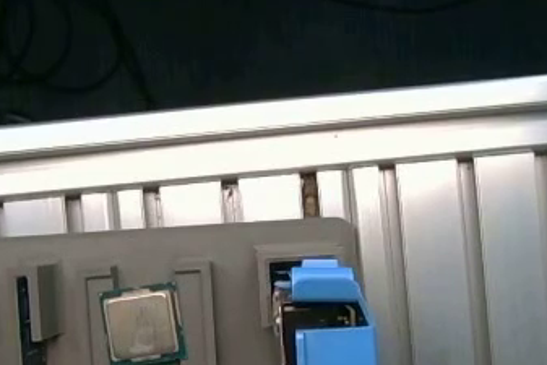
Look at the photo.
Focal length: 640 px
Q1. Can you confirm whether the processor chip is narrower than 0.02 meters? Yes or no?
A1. no

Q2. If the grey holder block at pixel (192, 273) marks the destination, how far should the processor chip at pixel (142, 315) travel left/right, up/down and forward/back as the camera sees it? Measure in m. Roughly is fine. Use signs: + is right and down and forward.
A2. (0.02, -0.02, 0.01)

